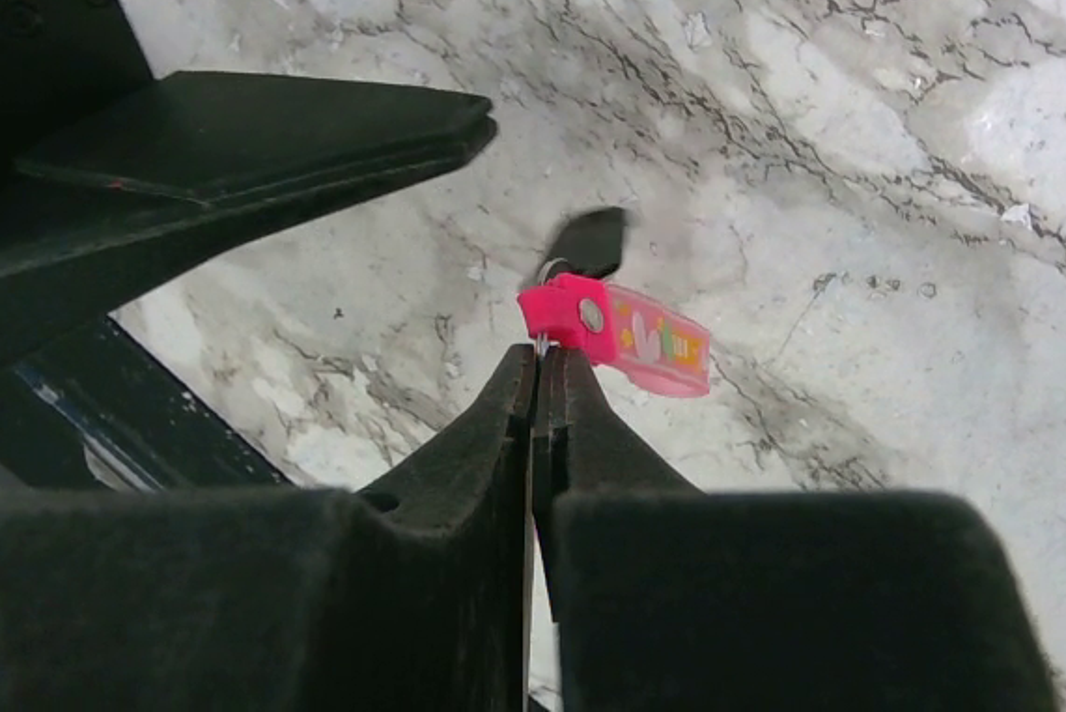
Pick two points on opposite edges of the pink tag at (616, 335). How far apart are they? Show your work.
True size ≈ 1.8 cm
Endpoints: (603, 364), (636, 294)
Size in the image = √((636 - 603)² + (364 - 294)²) = 77 px
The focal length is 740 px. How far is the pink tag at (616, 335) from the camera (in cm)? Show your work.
Distance from the camera = focal length · true size / size in the image = 740 · 1.8 / 77 = 17.3 cm
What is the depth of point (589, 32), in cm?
25.0
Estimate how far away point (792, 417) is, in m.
0.285
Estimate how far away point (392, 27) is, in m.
0.263
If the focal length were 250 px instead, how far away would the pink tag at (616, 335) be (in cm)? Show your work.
Distance from the camera = focal length · true size / size in the image = 250 · 1.8 / 77 = 5.8 cm
